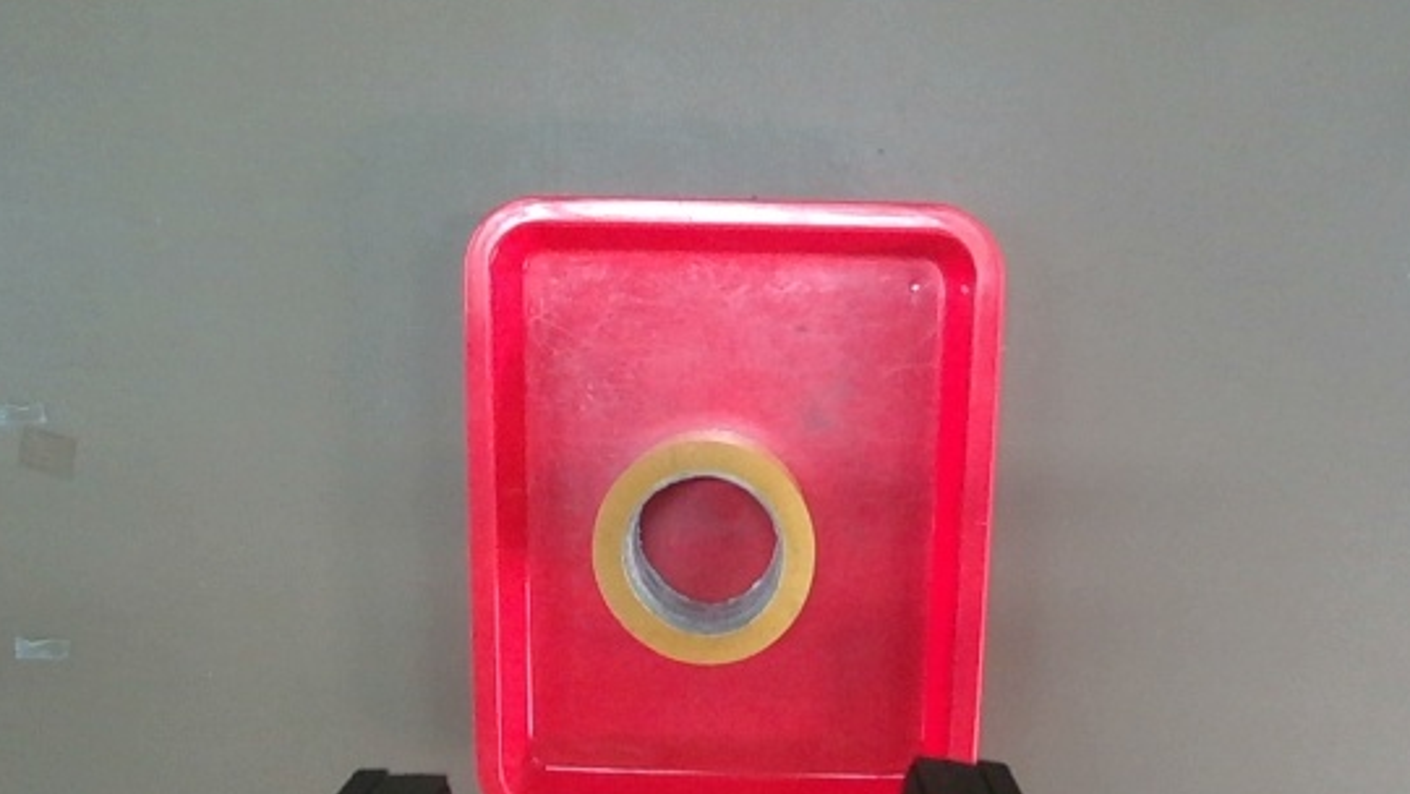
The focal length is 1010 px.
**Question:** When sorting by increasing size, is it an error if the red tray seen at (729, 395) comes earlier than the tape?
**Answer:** yes

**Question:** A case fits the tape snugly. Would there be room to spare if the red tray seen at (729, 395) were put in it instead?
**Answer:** no

